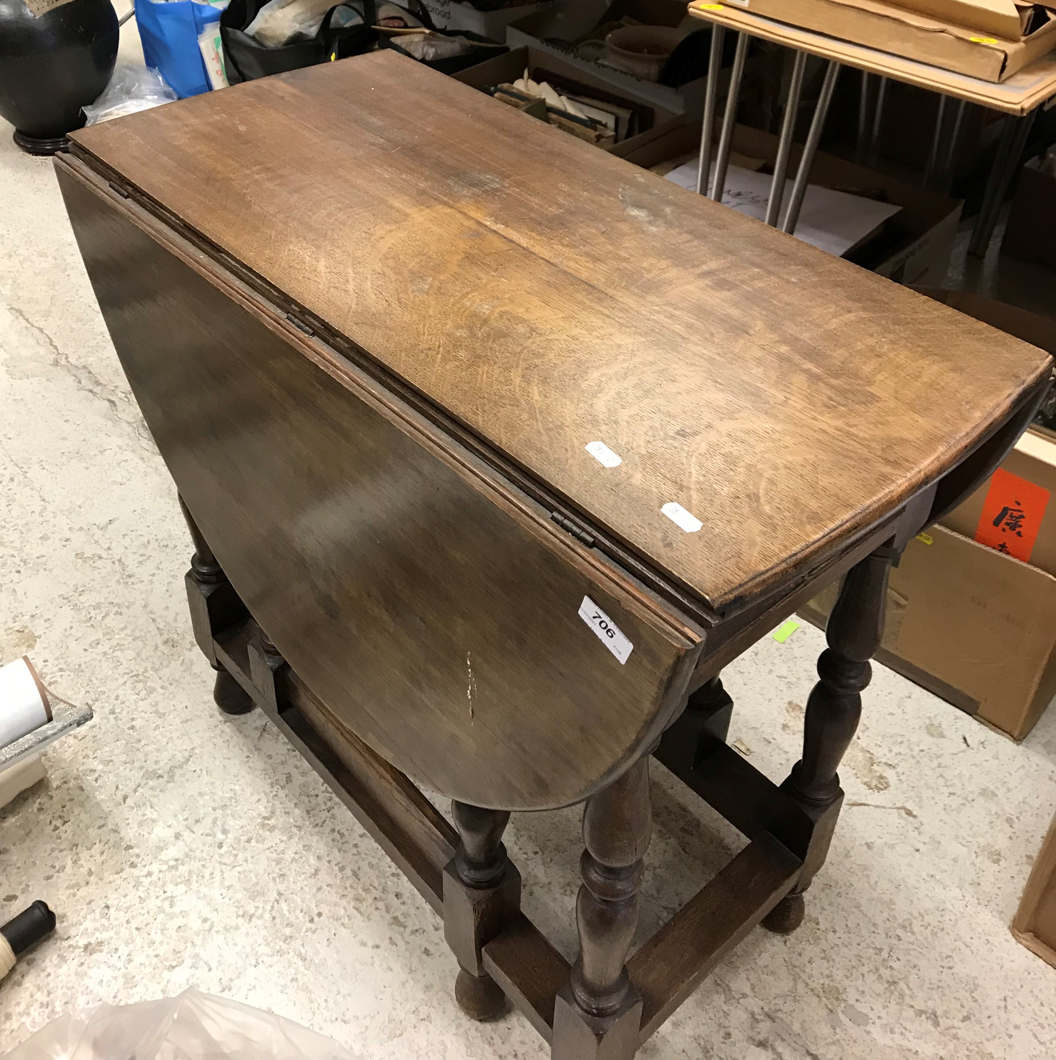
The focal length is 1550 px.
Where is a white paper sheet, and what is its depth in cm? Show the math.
Position in the image: (815, 212)
Endpoints: (671, 172), (875, 227)
Size in pixels = sqrt((875 - 671)**2 + (227 - 172)**2) = 211 px
Actual size ~ 32.7 cm
Distance from the camera = focal length * actual size / size in pixels = 1550 * 32.7 / 211 = 240.2 cm
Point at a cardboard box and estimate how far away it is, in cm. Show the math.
Position in the image: (907, 229)
Endpoints: (739, 125), (949, 256)
Size in pixels = sqrt((949 - 739)**2 + (256 - 125)**2) = 248 px
Actual size ~ 38.8 cm
Distance from the camera = focal length * actual size / size in pixels = 1550 * 38.8 / 248 = 242.5 cm
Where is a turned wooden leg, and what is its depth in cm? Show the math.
Position in the image: (836, 716)
Endpoints: (785, 932), (877, 550)
Size in pixels = sqrt((877 - 785)**2 + (932 - 550)**2) = 393 px
Actual size ~ 44.1 cm
Distance from the camera = focal length * actual size / size in pixels = 1550 * 44.1 / 393 = 173.9 cm
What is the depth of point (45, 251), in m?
3.02
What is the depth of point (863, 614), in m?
1.67
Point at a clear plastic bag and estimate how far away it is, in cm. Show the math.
Position in the image: (129, 93)
Endpoints: (85, 112), (163, 80)
Size in pixels = sqrt((163 - 85)**2 + (112 - 80)**2) = 84 px
Actual size ~ 18.7 cm
Distance from the camera = focal length * actual size / size in pixels = 1550 * 18.7 / 84 = 345.1 cm
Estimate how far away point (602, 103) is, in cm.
272.7
